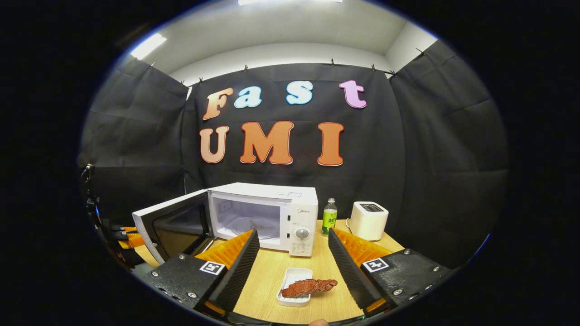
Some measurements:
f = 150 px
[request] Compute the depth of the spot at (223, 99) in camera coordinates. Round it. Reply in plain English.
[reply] The depth is 96 cm.
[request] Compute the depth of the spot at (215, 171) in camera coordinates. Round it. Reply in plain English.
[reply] The depth is 96 cm.
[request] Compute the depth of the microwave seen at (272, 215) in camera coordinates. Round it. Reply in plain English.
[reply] The depth is 69 cm.
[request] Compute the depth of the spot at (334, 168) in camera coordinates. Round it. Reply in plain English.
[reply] The depth is 86 cm.
